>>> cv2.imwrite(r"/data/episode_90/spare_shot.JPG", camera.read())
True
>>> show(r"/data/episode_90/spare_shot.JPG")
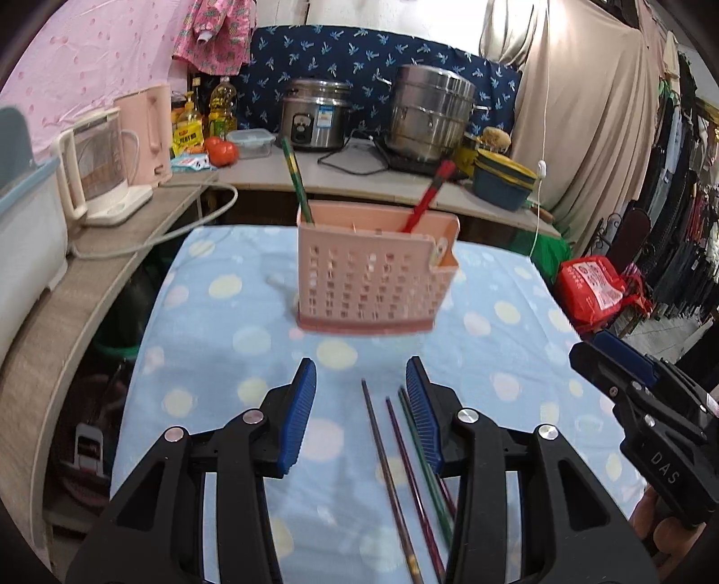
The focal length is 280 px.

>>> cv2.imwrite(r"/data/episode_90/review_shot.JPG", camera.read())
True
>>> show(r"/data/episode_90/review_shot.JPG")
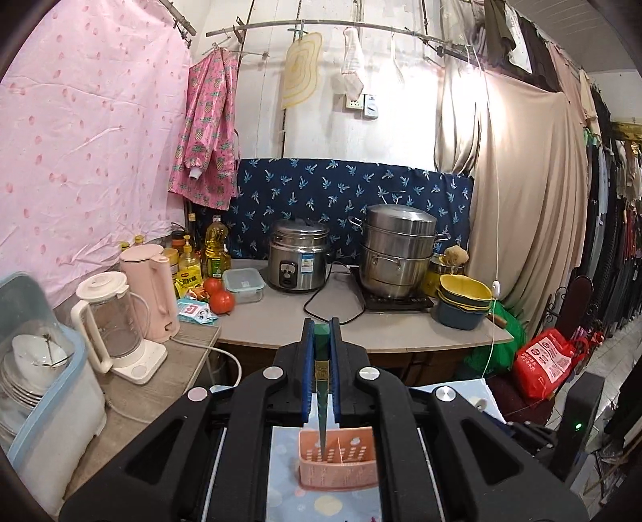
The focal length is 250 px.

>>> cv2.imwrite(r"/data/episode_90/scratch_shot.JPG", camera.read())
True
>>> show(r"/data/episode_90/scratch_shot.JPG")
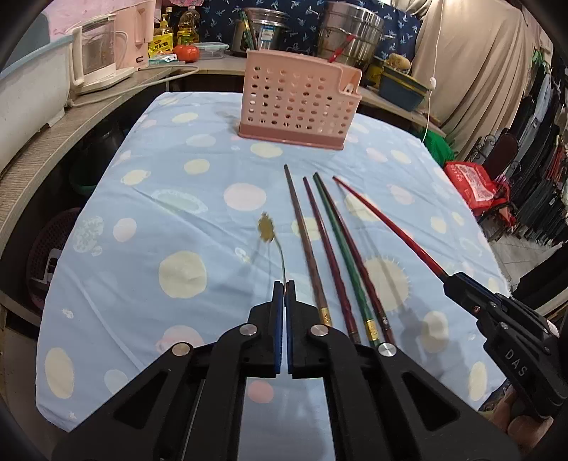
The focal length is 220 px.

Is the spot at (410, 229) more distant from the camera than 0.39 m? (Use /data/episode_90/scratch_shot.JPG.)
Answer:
no
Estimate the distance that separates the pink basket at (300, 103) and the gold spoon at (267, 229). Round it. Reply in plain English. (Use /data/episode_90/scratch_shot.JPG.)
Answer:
The distance separating the pink basket at (300, 103) and the gold spoon at (267, 229) is roughly 0.20 m.
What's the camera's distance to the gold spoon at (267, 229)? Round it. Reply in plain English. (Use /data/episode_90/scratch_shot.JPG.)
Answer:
As far as I can tell, the gold spoon at (267, 229) is 0.22 m from the camera.
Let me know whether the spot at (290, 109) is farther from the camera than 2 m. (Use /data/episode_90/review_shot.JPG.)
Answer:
no
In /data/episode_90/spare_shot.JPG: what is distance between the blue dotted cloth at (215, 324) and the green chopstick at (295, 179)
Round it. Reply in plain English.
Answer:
The green chopstick at (295, 179) lies at a distance from the blue dotted cloth at (215, 324) of about 0.21 m.
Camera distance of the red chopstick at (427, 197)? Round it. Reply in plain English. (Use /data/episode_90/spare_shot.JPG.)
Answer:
The z-distance from the camera to the red chopstick at (427, 197) is 0.30 m.
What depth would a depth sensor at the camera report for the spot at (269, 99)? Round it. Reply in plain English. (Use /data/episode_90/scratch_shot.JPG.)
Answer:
The scene depth at the spot at (269, 99) is 0.28 m.
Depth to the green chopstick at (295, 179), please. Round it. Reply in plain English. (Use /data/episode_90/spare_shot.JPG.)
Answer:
The z-distance from the camera to the green chopstick at (295, 179) is 0.27 m.
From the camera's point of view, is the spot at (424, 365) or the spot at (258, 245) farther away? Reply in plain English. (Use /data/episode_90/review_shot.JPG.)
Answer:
Of the spot at (258, 245) and the spot at (424, 365), the more remote from the camera is the spot at (258, 245).
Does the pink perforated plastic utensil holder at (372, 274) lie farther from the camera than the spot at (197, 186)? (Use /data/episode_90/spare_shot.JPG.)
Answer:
no
